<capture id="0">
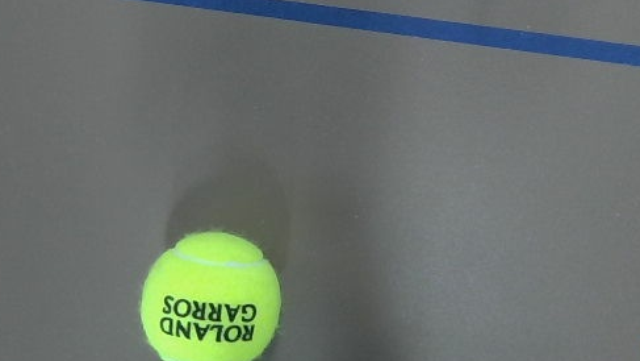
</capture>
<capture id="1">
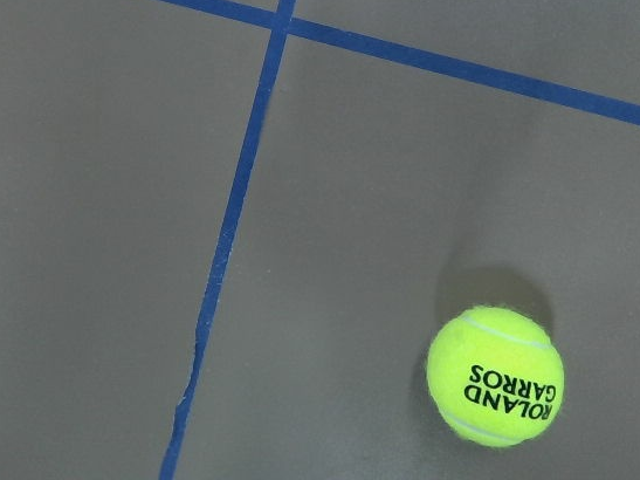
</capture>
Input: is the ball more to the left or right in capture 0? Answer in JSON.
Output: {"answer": "left"}
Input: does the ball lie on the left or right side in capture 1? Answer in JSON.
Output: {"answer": "right"}
